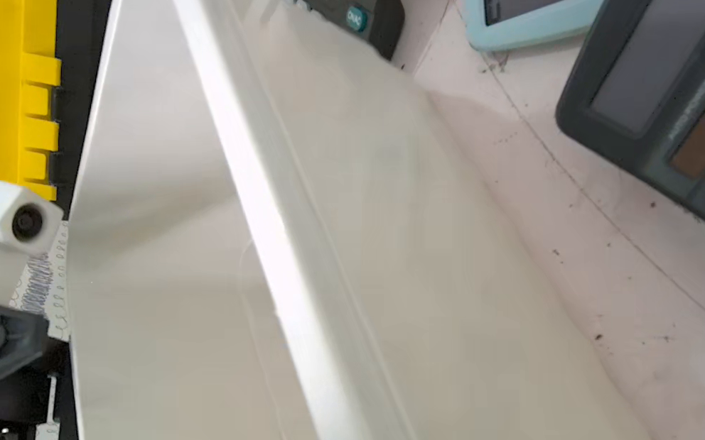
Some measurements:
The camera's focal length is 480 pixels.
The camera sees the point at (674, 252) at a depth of 0.16 meters.
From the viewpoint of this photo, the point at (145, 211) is 0.28 meters away.
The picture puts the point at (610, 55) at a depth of 0.16 meters.
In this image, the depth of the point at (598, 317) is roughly 0.18 meters.
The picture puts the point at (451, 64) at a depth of 0.26 meters.
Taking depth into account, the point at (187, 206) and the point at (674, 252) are 0.24 meters apart.
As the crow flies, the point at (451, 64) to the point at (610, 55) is 0.11 meters.
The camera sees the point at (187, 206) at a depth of 0.29 meters.
